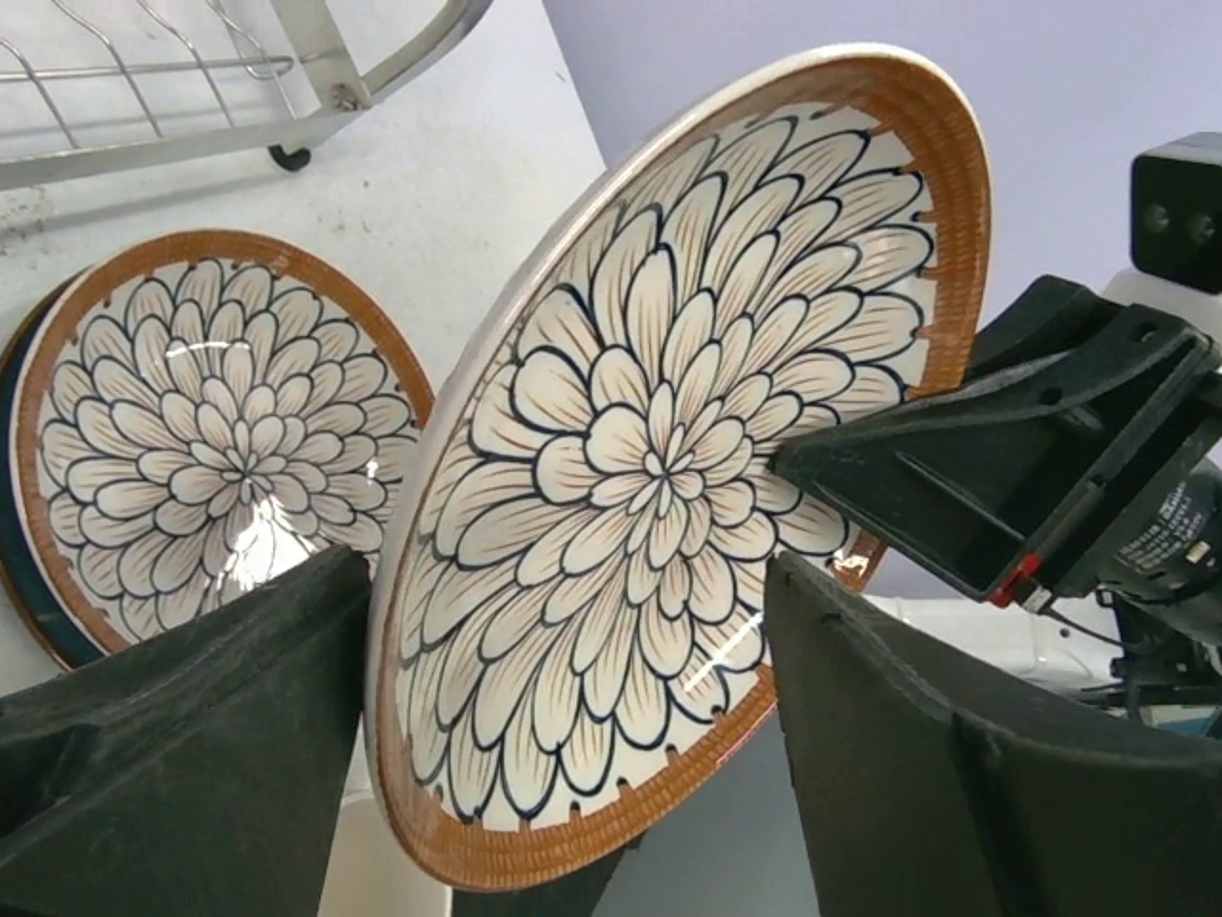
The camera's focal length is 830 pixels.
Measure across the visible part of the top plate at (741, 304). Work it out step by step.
Actual size ~ 17.5 cm
Edge pixels: (412, 853), (922, 59)
Size in pixels = sqrt((922 - 412)**2 + (853 - 59)**2) = 944 px
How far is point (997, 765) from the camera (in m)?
0.063
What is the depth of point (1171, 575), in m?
0.275
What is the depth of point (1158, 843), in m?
0.048
